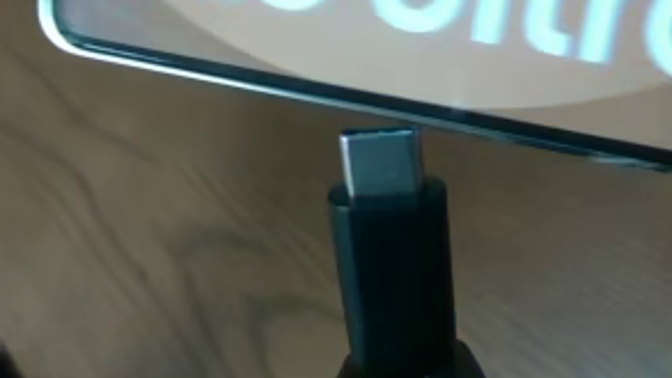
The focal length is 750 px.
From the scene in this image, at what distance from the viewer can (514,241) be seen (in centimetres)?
34.9

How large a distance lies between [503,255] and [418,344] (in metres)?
0.276

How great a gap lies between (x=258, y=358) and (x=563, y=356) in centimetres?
18.6

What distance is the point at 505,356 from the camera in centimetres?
33.8

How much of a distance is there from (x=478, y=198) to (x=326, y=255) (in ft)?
0.324

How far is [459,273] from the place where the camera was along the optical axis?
36.4 centimetres

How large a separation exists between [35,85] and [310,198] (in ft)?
1.298

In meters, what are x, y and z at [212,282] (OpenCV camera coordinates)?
(-0.077, 0.058, 0.481)

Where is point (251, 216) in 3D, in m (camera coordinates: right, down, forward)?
(-0.052, 0.016, 0.474)

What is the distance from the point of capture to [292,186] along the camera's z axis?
0.456 metres

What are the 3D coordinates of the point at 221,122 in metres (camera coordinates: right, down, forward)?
(-0.078, -0.047, 0.518)

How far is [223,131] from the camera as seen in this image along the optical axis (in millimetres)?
514

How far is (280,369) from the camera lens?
42.6 cm

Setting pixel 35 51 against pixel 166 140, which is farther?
pixel 35 51

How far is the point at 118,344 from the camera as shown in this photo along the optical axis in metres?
0.528

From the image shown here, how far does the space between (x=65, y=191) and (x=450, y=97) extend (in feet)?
1.927

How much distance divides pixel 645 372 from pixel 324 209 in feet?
0.654

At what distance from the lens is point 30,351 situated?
0.596 meters

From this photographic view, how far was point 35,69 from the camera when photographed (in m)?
0.725
